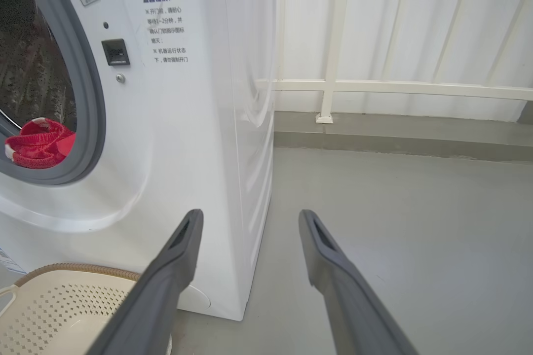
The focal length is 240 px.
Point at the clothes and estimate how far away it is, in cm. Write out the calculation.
Position in the image: (41, 145)
Edges: (16, 163), (64, 126)
Size in the image = sqrt((64 - 16)**2 + (163 - 126)**2) = 61 px
Actual size ~ 8.8 cm
Distance = focal length * actual size / size in the image = 240 * 8.8 / 61 = 34.6 cm
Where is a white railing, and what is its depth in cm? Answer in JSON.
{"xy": [396, 89], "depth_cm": 95.8}
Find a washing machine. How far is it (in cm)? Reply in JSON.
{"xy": [204, 148], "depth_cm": 23.6}
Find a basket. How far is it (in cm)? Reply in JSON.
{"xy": [56, 305], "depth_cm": 46.0}
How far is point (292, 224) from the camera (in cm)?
68.7
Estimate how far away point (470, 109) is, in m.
1.022
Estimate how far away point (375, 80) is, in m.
1.018
